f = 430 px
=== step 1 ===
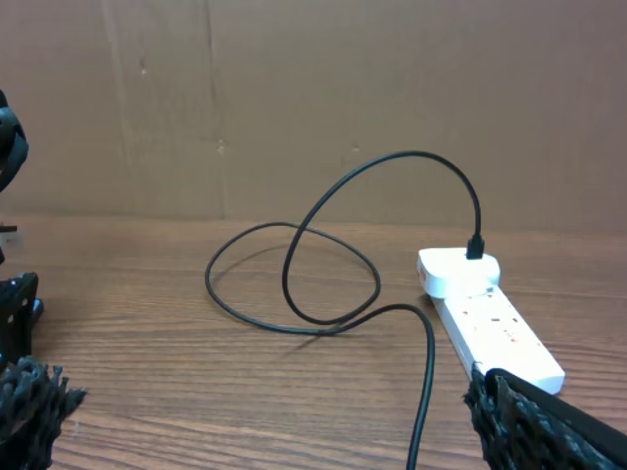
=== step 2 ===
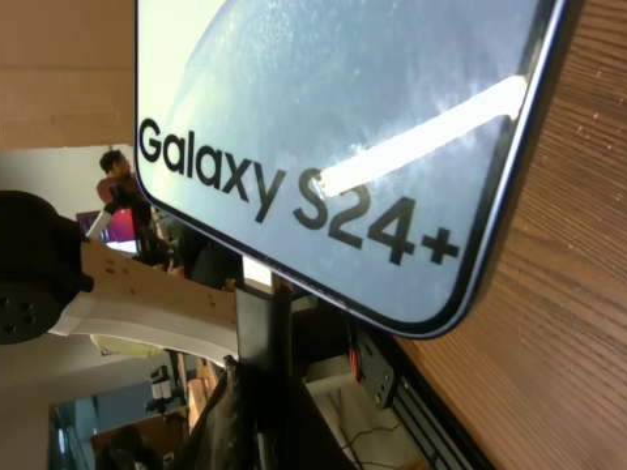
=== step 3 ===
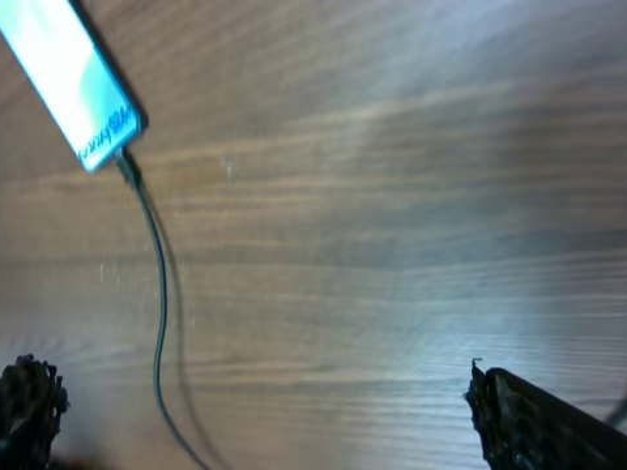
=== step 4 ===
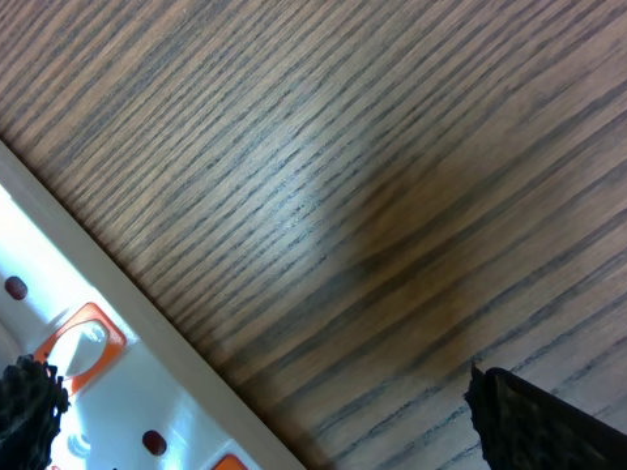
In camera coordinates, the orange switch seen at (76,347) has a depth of 10.6 cm.
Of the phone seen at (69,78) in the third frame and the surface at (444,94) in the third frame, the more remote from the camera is the phone seen at (69,78) in the third frame.
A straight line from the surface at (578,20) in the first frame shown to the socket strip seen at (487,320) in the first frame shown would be 37.2 cm long.
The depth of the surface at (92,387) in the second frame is 391.2 cm.
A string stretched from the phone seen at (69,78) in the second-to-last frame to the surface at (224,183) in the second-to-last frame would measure 13.1 cm.
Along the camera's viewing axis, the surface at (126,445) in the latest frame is 10.6 cm out.
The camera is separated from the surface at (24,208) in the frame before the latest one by 36.1 cm.
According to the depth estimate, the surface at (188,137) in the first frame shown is 59.9 cm from the camera.
